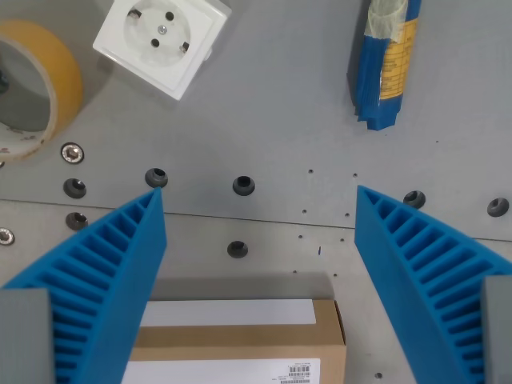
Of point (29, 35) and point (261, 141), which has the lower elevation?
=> Point (261, 141).
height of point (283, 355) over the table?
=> 6.4 centimetres.
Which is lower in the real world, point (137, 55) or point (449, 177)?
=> Point (449, 177).
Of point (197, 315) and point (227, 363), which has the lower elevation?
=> Point (197, 315).
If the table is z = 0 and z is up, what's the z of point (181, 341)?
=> 5.5 centimetres.
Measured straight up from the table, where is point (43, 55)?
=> 3.7 centimetres.
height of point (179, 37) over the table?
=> 3.6 centimetres.
